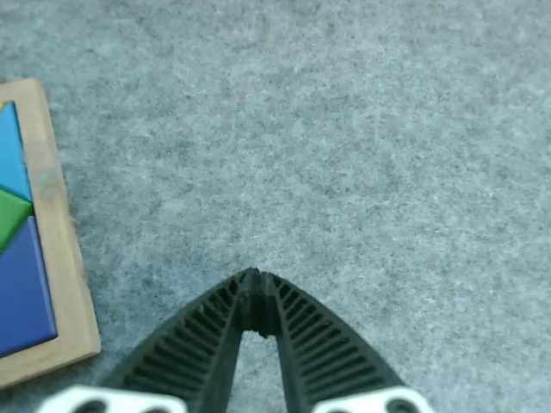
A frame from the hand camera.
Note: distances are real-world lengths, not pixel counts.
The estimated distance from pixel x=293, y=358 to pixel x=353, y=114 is 12.4 cm.
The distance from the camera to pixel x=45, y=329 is 13.4 cm.
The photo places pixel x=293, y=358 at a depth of 8.8 cm.
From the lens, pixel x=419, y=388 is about 14.3 cm away.
